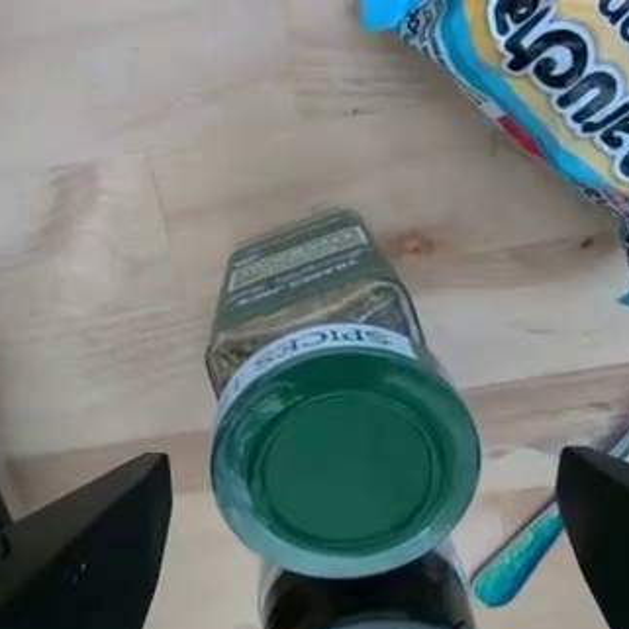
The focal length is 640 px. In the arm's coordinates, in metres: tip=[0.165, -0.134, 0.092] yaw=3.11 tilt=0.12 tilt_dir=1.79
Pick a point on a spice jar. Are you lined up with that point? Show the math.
Spice jar: pixel (345, 439)
Going straight down, the gripper lands at: (359, 469)
Gap right in the image ~ -0.003 m
Gap up in the image ~ 0.008 m
Image right, in the arm's axes = (cos(yaw), sin(yaw)) = (cos(3.11), sin(3.11)) = (-1.000, 0.032)
Image up, in the arm's axes = (-sin(yaw), cos(yaw)) = (-0.032, -1.000)
Move = gap right * image right + gap up * image up = -0.003 * (-1.000, 0.032) + 0.008 * (-0.032, -1.000) = (0.003, -0.008) m
Target = tip + move = (0.165, -0.134) + (0.003, -0.008) = (0.168, -0.142) m
Length of the move = sqrt(0.003**2 + (-0.008)**2) = 0.009 m
Lined up (within 0.02 m)? 0.009 < 0.02, so yes
